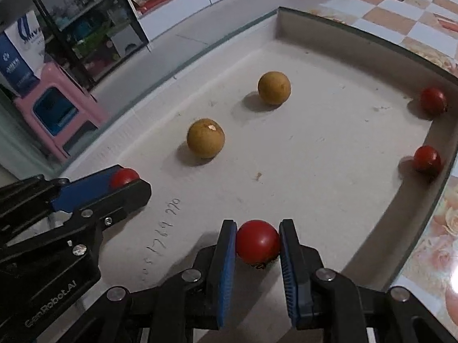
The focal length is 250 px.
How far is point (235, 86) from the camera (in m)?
0.211
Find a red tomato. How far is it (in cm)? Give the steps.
Location: (257, 240)
Endpoints: (257, 219), (257, 268)
Size in the image = 268 - 219 = 49 px
Physical size ≈ 2.4 cm
Depth = focal length × physical size / size in the image = 250 × 2.4 / 49 = 12.2 cm
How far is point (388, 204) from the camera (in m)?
0.133
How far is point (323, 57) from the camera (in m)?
0.217
